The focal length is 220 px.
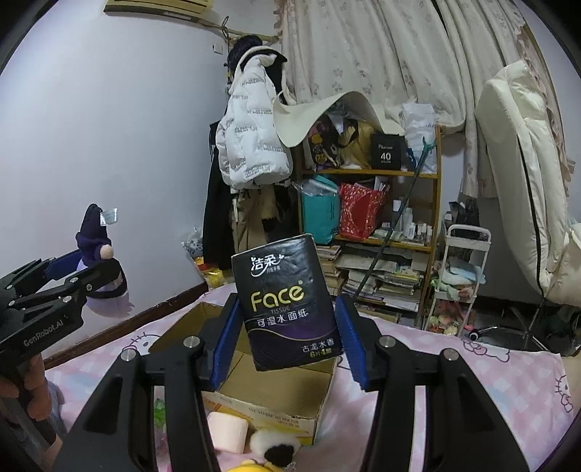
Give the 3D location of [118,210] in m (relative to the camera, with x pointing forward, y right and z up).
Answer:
(0.901, -0.873, 0.155)

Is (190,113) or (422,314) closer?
(422,314)

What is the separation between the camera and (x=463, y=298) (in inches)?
26.10

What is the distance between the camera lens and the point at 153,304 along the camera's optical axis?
1119 millimetres

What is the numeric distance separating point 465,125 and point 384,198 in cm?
59.4

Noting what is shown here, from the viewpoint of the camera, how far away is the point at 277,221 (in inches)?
49.57

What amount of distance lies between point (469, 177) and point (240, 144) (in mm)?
1054

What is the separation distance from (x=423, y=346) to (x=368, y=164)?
2.789 ft

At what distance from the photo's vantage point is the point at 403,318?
3.300 feet

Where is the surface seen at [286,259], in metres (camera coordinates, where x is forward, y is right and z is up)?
(0.111, -0.001, -0.009)

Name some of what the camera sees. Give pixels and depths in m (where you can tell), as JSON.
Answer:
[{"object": "black Face tissue pack", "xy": [286, 301], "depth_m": 0.105}, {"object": "yellow plush", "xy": [250, 467]}, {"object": "plush toy", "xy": [96, 247], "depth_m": 0.130}, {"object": "cluttered shelf", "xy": [377, 218], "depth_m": 1.024}, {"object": "pink block", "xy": [228, 432]}]

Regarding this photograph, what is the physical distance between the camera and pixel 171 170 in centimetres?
110.3

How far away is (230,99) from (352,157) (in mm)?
655

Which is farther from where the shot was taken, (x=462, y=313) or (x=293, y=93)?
(x=293, y=93)

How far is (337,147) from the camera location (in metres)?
0.994

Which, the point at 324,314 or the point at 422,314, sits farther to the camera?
the point at 422,314

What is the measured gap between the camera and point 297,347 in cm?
9.9

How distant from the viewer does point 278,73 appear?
1010 millimetres
